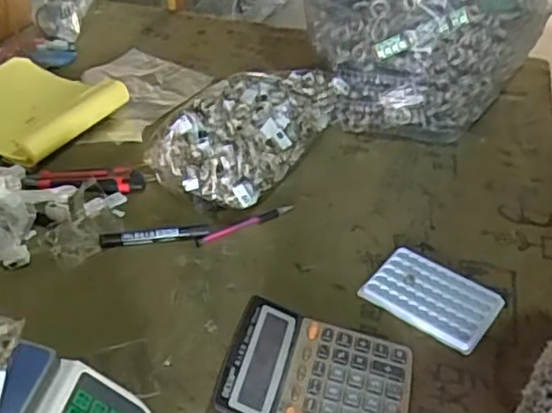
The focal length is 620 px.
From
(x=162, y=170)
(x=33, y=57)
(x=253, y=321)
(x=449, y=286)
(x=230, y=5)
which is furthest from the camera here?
(x=230, y=5)

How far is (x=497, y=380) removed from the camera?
1.976 feet

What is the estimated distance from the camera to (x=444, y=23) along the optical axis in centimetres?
82.2

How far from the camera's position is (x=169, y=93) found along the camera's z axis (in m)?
1.001

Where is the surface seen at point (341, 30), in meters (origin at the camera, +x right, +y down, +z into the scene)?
(0.092, -0.247, 0.895)

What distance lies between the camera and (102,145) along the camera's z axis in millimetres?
871

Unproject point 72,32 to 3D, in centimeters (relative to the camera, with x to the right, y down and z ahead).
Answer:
(-35.9, -30.7, 109.1)

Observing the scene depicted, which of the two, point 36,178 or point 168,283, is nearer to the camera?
point 168,283

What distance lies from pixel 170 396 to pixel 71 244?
9.54 inches

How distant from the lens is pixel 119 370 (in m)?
0.593

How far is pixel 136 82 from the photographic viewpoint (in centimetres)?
100.6

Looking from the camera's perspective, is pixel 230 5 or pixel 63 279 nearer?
pixel 63 279

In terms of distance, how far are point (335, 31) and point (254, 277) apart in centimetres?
40.5

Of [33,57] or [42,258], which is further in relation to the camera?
[33,57]

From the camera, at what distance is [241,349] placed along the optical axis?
1.890ft

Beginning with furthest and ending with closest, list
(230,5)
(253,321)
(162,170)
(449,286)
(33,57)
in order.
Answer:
1. (230,5)
2. (33,57)
3. (162,170)
4. (449,286)
5. (253,321)

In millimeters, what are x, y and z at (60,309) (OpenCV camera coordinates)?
(-225, 108, 637)

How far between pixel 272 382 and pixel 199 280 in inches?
6.38

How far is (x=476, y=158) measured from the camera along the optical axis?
882 millimetres

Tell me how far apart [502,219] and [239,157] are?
1.084ft

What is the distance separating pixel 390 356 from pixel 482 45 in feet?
1.510

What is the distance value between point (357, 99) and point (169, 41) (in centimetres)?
42.8

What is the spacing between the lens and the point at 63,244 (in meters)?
0.718
